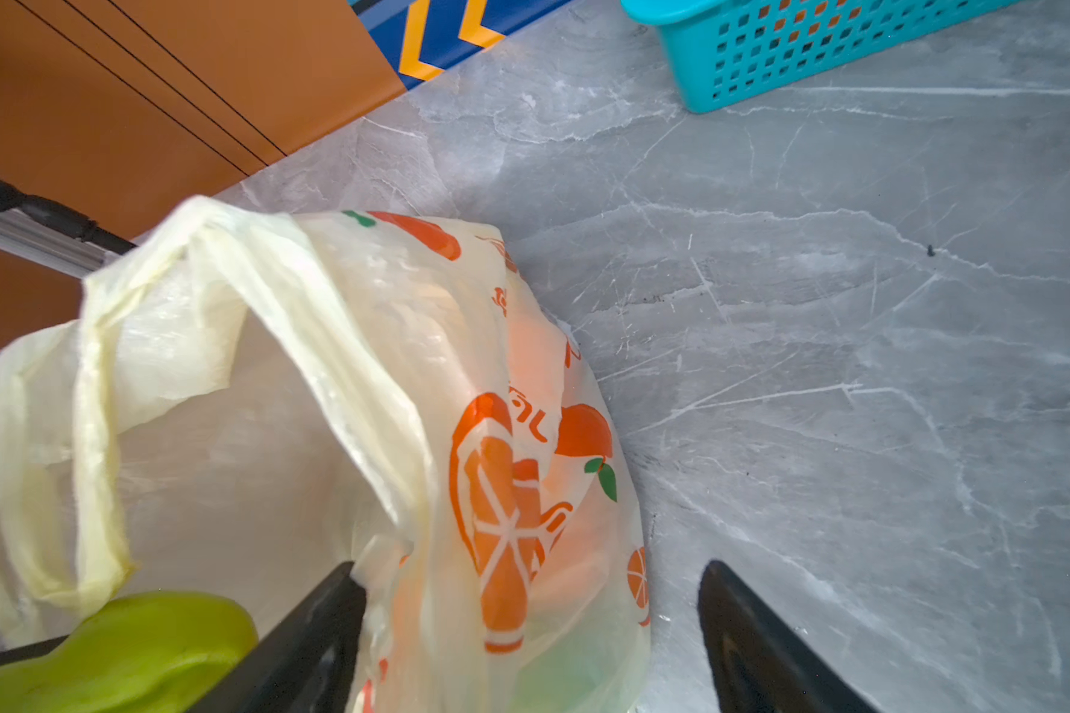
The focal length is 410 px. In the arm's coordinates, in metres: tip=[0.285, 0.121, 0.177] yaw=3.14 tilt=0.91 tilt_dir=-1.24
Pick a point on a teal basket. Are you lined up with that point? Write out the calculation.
Teal basket: at (738, 46)
Going straight down, the gripper lands at: (623, 548)
Error right in the picture ≈ 0.100 m
Error up in the picture ≈ 0.267 m
Picture right, in the arm's axes = (cos(yaw), sin(yaw)) = (cos(3.14), sin(3.14)) = (-1.000, 0.002)
Picture up, in the arm's axes = (-sin(yaw), cos(yaw)) = (-0.002, -1.000)
Move = error right × picture right + error up × picture up = 0.100 × (-1.000, 0.002) + 0.267 × (-0.002, -1.000) = (-0.101, -0.267) m
New position = tip + move = (0.285, 0.121) + (-0.101, -0.267) = (0.184, -0.146) m
Length of the move = √((-0.101)² + (-0.267)²) = 0.285 m
Lined up (within 0.02 m)? 0.285 ≥ 0.02, so no
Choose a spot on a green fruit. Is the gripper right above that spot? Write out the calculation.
Green fruit: at (152, 651)
Going straight down, the gripper lands at: (623, 548)
Error right in the picture ≈ -0.135 m
Error up in the picture ≈ -0.025 m
Picture right, in the arm's axes = (cos(yaw), sin(yaw)) = (cos(3.14), sin(3.14)) = (-1.000, 0.002)
Picture up, in the arm's axes = (-sin(yaw), cos(yaw)) = (-0.002, -1.000)
Move = error right × picture right + error up × picture up = -0.135 × (-1.000, 0.002) + (-0.025) × (-0.002, -1.000) = (0.135, 0.025) m
New position = tip + move = (0.285, 0.121) + (0.135, 0.025) = (0.420, 0.146) m
Length of the move = √(0.135² + 0.025²) = 0.137 m
Lined up (within 0.02 m)? 0.137 ≥ 0.02, so no
